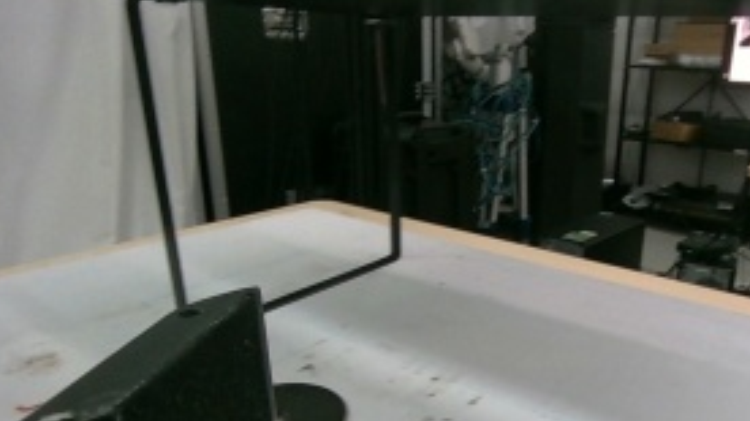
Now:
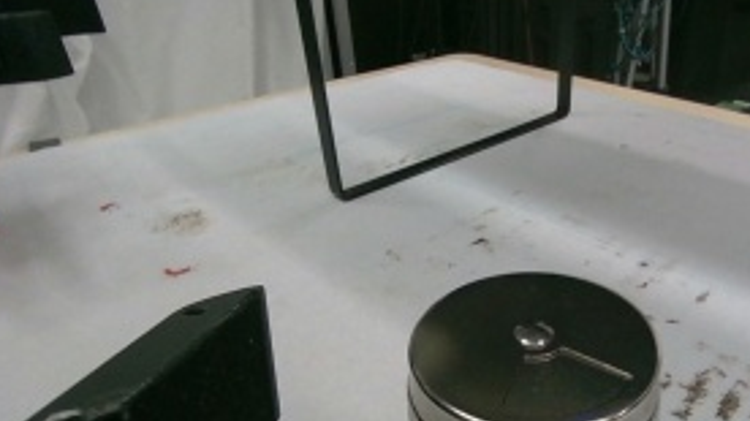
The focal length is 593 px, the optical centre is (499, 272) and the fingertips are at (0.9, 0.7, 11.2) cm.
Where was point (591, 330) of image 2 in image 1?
[307, 412]
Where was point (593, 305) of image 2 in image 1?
[312, 399]
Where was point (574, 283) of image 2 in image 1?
[313, 389]
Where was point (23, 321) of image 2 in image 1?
out of view
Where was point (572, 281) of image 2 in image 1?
[313, 388]
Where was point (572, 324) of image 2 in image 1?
[298, 410]
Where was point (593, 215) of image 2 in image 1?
[404, 342]
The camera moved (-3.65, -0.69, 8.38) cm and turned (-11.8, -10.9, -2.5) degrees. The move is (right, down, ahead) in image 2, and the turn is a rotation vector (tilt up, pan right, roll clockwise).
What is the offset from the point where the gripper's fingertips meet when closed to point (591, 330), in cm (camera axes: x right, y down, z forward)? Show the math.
Match in image 1: (307, 412)
Lens distortion: small
Without the rotation = (307, 412) rotated by (11.8, 10.9, 2.5) degrees = (426, 278)
Shift in x = 426 - 591 = -165 px
Pixels from centre = 426 - 499 = -73 px
Depth = (focal length * move right - pixels from centre * move ahead) / shift = (593 * (-3.65) - (-73) * 8.38) / (-165) = (-2164.45 - (-611.74)) / (-165) = -1552.71 / (-165) = 9.4 cm
Right of the camera = (x - centre x) * depth / focal length = (591 - 499) * 9.4 / 593 = 1.5 cm
Down from the camera = (y - centre y) * depth / focal length = (330 - 272) * 9.4 / 593 = 0.9 cm
From the fingertips = (right, down, depth) - fingertips = (1.5, 0.9, 9.4) - (0.9, 0.7, 11.2) = (0.6, 0.2, -1.8) cm
Between the fingers? yes
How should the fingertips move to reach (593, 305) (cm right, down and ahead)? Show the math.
Match in image 1: (312, 399)
Lens distortion: small
Without the rotation = (312, 399) rotated by (11.8, 10.9, 2.5) degrees = (431, 267)
Shift in x = 431 - 593 = -162 px
Pixels from centre = 431 - 499 = -68 px
Depth = (focal length * move right - pixels from centre * move ahead) / shift = (593 * (-3.65) - (-68) * 8.38) / (-162) = (-2164.45 - (-569.84)) / (-162) = -1594.61 / (-162) = 9.8 cm
Right of the camera = (x - centre x) * depth / focal length = (593 - 499) * 9.8 / 593 = 1.6 cm
Down from the camera = (y - centre y) * depth / focal length = (305 - 272) * 9.8 / 593 = 0.5 cm
From the fingertips = (right, down, depth) - fingertips = (1.6, 0.5, 9.8) - (0.9, 0.7, 11.2) = (0.7, -0.2, -1.4) cm
Between the fingers? yes
